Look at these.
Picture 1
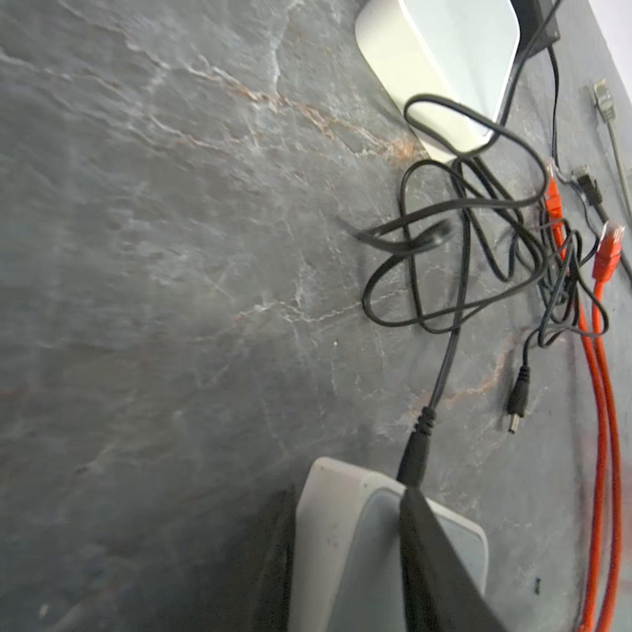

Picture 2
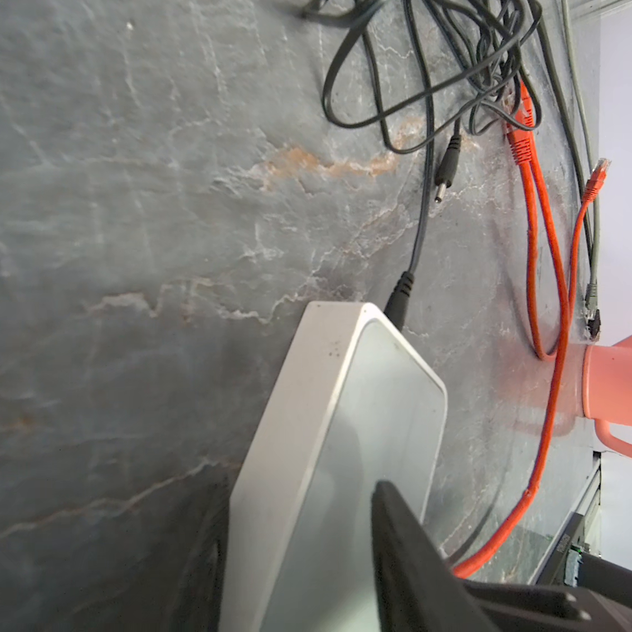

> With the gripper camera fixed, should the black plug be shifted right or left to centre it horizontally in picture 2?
left
